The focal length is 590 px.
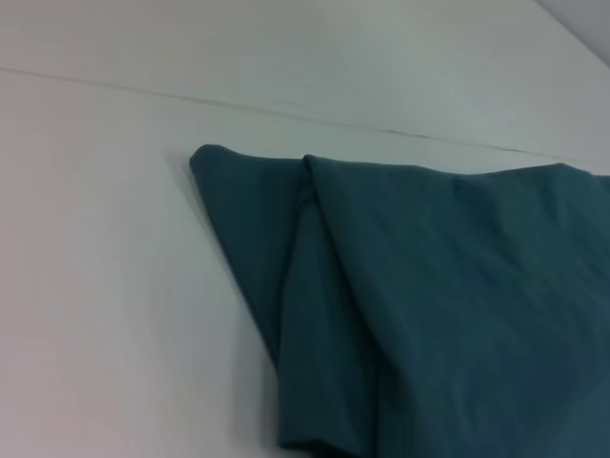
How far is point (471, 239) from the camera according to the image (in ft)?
1.21

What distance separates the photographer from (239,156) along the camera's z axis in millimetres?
315

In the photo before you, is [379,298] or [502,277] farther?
[502,277]

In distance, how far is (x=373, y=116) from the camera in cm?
45.1

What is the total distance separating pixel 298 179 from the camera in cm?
32.6

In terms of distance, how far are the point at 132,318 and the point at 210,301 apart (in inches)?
1.38

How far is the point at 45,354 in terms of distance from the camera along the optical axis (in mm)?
205

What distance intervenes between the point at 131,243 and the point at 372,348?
0.11m

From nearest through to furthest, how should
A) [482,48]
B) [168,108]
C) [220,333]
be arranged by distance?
[220,333]
[168,108]
[482,48]

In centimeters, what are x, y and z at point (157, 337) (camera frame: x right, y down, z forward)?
(-5.7, 4.2, 22.9)

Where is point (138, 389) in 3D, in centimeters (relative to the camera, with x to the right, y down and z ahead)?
(-5.9, 5.7, 21.1)

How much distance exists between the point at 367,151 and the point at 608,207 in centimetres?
23.8

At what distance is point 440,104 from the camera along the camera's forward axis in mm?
527

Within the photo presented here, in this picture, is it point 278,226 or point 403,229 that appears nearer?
point 278,226

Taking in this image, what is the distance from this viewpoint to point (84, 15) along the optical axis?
0.37 meters

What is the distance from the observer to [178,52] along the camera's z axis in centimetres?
39.0

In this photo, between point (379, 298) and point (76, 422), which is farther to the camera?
point (379, 298)

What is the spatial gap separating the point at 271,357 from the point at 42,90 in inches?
7.15

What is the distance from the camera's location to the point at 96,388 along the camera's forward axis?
0.20m

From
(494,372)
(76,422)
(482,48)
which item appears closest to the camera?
(76,422)

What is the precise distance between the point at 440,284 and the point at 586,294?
0.12 meters

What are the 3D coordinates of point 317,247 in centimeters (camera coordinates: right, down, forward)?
(0.6, 0.9, 27.8)
